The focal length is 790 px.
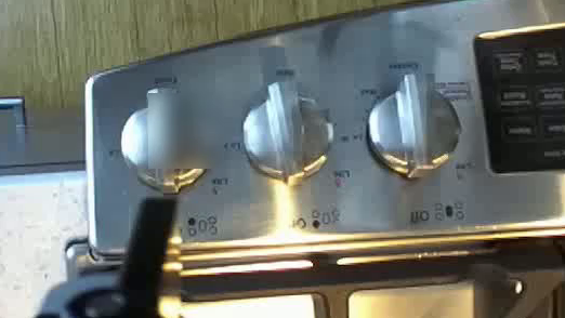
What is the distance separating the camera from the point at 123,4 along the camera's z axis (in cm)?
127.5

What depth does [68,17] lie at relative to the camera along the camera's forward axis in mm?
1272

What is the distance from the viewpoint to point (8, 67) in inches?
50.20

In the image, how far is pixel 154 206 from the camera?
15.3 centimetres

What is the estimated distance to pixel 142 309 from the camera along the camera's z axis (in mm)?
118

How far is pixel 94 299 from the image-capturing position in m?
0.12
